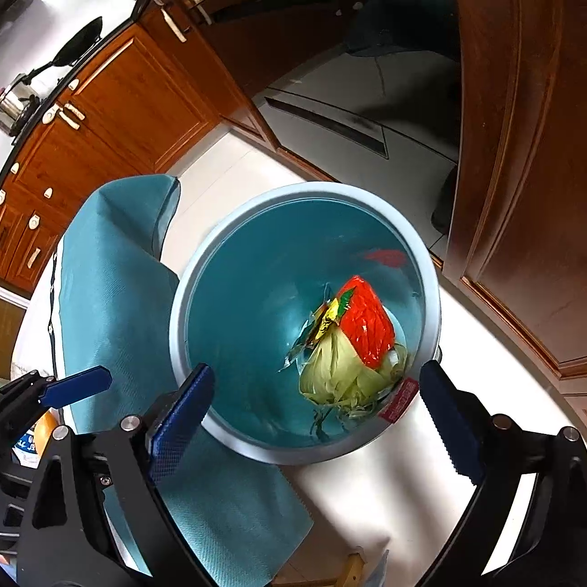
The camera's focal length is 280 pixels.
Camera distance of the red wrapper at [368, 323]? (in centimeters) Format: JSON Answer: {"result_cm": 31.1}
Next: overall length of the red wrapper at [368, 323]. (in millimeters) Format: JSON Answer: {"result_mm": 95}
